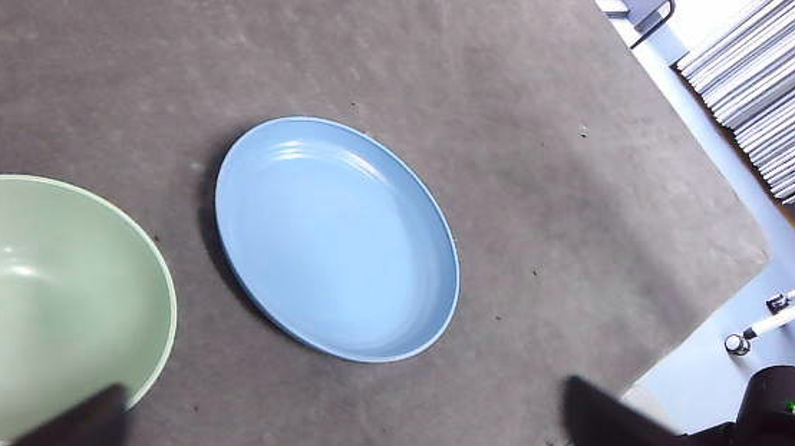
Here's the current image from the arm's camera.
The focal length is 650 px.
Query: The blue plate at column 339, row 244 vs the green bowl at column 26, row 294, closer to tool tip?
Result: The green bowl.
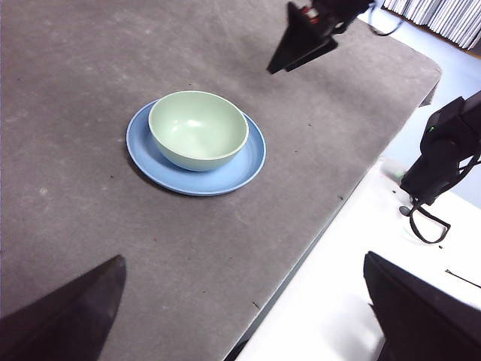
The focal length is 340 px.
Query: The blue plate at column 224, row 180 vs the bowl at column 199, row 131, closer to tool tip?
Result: The blue plate.
